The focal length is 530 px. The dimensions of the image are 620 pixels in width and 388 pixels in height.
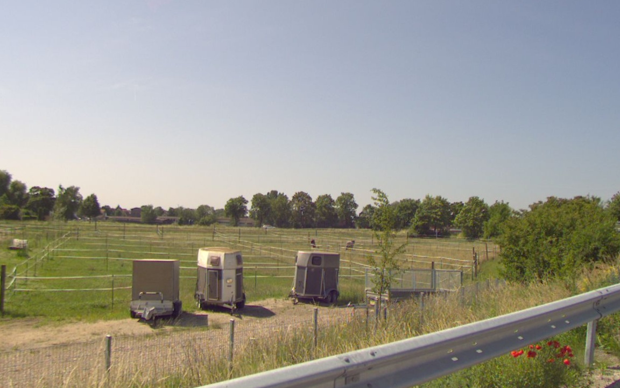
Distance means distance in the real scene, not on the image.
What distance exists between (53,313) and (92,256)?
26.0m

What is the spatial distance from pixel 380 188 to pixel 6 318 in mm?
15590

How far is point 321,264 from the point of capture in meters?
28.9

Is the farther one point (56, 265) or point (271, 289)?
point (56, 265)

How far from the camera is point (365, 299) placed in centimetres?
2501

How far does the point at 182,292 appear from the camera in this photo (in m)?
27.3

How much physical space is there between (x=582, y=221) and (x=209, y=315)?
20744 mm

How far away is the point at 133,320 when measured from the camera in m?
20.6

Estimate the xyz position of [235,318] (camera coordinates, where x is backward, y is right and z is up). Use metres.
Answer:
(-22.50, -3.18, -5.10)

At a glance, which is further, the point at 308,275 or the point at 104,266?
the point at 104,266

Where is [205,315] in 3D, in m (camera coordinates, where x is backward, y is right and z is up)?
(-22.82, -4.54, -5.07)

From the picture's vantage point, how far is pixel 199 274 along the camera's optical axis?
26.2 metres

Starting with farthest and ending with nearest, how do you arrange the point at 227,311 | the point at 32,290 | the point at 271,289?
the point at 271,289 → the point at 32,290 → the point at 227,311

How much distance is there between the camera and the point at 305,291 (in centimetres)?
2834

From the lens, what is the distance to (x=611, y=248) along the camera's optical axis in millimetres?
25836

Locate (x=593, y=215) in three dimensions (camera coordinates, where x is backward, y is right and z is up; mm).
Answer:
(-29933, 15469, -1154)

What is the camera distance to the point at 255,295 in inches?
1220

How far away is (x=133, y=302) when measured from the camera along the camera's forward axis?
2081 centimetres

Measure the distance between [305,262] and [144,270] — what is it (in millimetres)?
9869

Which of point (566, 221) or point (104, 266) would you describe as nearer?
point (566, 221)

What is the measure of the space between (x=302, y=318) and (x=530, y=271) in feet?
41.3

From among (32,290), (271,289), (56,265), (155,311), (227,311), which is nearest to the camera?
(155,311)

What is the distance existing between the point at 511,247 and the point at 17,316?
2479 cm
